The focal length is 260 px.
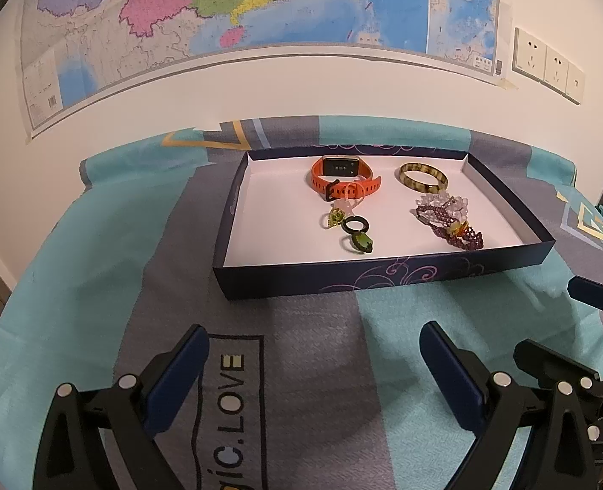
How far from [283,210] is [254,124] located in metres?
0.178

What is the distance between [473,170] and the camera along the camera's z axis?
0.938 ft

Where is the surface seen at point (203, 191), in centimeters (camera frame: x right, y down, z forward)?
(-11.2, -6.2, 28.0)

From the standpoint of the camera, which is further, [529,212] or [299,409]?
[529,212]

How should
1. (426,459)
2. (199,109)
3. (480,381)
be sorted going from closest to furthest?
(480,381)
(426,459)
(199,109)

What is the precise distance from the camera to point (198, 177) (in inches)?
11.96

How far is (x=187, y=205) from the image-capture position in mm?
262

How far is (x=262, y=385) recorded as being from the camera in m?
0.130

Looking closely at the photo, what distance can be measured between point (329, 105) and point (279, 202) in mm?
191

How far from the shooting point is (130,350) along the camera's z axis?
141 mm

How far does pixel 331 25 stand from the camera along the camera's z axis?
0.260 m

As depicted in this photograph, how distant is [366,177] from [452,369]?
23.7cm

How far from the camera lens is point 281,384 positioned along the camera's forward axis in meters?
0.131

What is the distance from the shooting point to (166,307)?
16.9cm

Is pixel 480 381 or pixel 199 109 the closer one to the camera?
pixel 480 381

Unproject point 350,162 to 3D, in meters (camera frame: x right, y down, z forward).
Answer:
(0.053, -0.091, 0.277)

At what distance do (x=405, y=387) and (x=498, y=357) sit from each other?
0.237 ft

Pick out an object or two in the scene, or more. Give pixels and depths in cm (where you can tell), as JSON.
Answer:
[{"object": "shallow dark blue box", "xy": [397, 276], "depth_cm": 16.7}, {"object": "purple bead bracelet", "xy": [449, 228]}, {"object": "wall map", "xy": [248, 14]}, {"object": "mottled bangle", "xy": [423, 175]}, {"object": "orange watch", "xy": [343, 176]}]
